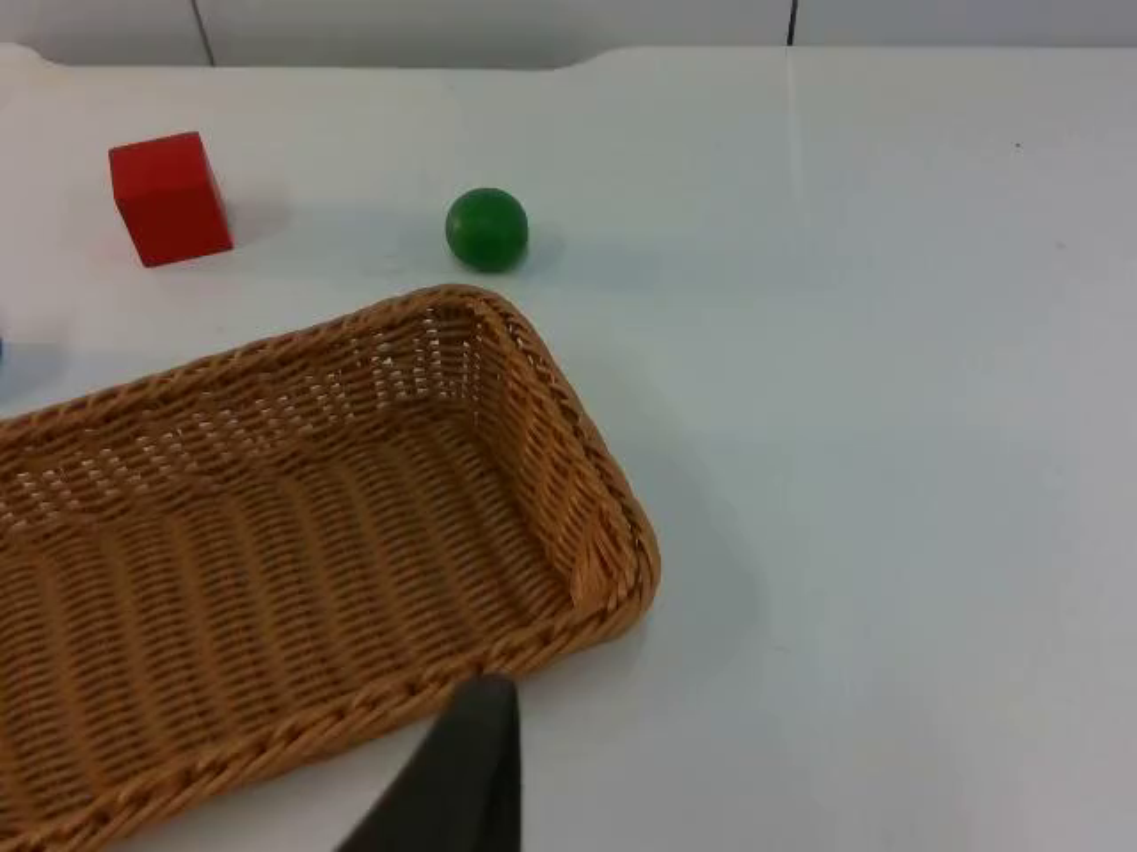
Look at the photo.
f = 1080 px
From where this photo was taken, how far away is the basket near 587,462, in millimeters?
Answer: Maybe 420 mm.
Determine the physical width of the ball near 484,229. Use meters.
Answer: Around 0.045 m across.
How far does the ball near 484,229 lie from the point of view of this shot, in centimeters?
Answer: Close to 57.2 cm.
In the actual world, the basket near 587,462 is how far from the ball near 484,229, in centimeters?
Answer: Best guess: 20.2 cm.
